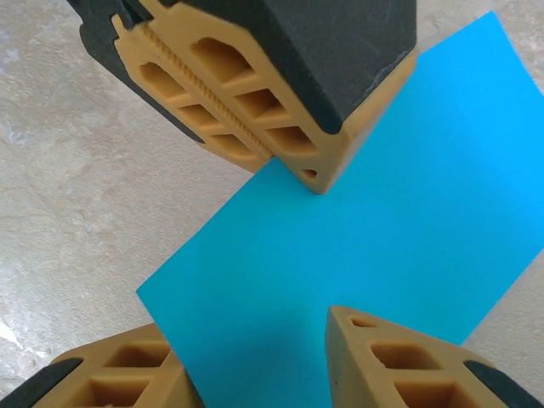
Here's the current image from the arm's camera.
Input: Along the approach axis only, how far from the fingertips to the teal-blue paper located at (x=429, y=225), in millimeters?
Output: ~39 mm
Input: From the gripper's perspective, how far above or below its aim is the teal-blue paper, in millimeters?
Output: up by 9 mm
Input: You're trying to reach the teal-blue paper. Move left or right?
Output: right
